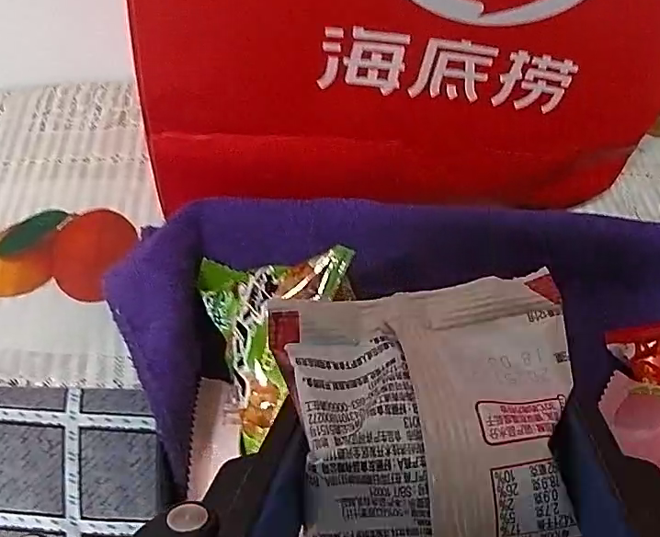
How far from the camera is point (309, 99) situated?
7.94 inches

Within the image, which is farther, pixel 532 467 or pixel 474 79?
pixel 474 79

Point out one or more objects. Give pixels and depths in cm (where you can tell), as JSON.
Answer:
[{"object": "green packet", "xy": [266, 307]}, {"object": "white packet", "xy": [440, 436], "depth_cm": 10.3}, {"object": "purple bin", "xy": [449, 234], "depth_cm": 22.2}]

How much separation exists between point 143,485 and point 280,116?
14.3 centimetres

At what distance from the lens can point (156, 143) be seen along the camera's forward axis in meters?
0.21

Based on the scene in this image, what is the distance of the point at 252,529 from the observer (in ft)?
0.26

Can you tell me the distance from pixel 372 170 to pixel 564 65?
0.09 m

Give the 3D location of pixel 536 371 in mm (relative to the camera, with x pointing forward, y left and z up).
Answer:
(111, -42, -22)

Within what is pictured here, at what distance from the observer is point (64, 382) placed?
203 mm

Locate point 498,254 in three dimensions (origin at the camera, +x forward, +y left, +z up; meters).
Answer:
(0.227, -0.070, 0.006)

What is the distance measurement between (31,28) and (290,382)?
272 millimetres

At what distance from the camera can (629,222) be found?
0.23m

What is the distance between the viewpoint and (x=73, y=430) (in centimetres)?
18.9

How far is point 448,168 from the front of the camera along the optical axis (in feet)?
0.77

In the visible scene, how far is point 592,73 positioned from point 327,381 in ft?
0.52

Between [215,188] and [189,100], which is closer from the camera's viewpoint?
[189,100]

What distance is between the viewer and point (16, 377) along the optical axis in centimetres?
20.1

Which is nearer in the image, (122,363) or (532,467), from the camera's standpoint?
(532,467)
